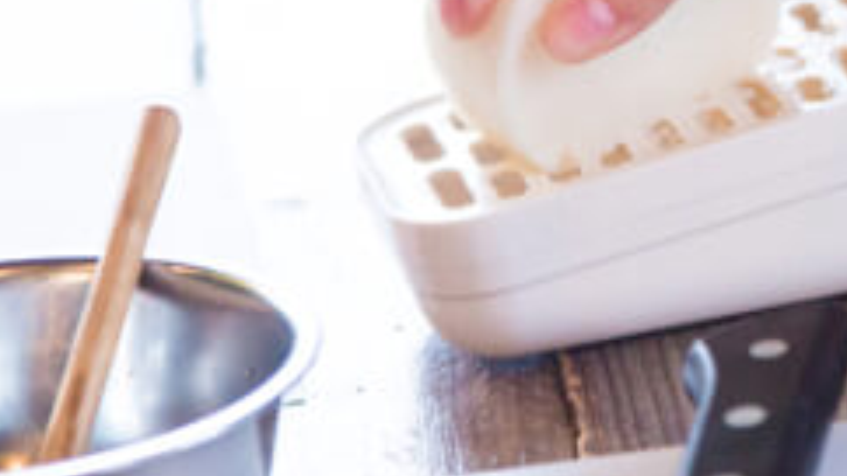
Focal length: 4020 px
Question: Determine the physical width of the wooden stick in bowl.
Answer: It measures about 11 mm.

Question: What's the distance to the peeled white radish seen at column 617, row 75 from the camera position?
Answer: Close to 1060 mm.

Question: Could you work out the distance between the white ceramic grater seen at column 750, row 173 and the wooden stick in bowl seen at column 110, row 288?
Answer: My estimate is 179 mm.

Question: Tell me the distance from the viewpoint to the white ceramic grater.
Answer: The camera is 1070 mm from the white ceramic grater.

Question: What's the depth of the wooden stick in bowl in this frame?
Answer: I'd say 976 mm.

